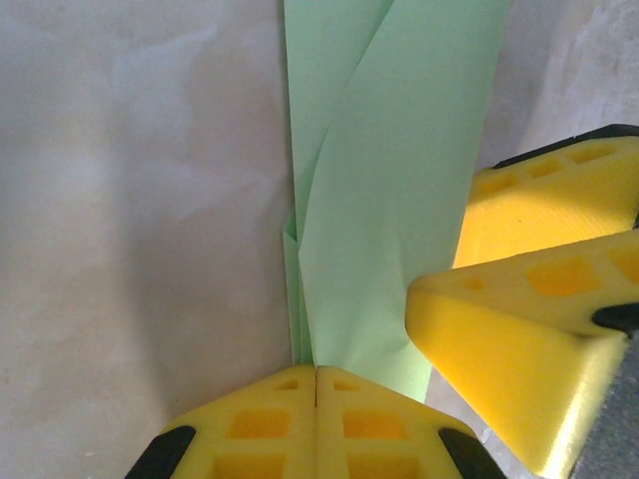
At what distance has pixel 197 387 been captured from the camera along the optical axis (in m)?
0.078

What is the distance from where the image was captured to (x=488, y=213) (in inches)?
4.21

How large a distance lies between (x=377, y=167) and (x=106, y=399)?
74 millimetres

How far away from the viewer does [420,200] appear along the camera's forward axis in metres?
0.103

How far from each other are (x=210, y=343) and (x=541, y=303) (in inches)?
2.40

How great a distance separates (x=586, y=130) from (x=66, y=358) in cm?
23.2

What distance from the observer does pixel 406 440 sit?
0.062 m

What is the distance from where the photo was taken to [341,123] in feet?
0.296

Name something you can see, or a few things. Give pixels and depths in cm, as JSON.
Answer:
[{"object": "paper plane", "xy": [399, 200], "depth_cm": 9.9}]

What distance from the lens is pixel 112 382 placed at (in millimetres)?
68

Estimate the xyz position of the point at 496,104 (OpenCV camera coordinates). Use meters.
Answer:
(0.065, -0.049, 0.137)

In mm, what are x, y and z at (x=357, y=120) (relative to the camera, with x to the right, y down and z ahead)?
(11, -29, 92)

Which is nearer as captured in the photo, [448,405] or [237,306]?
[237,306]

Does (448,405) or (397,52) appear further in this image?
(448,405)

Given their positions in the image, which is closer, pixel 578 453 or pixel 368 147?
pixel 578 453

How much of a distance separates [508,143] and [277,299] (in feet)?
0.365

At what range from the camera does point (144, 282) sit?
0.227 ft

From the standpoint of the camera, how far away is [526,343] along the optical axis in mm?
63
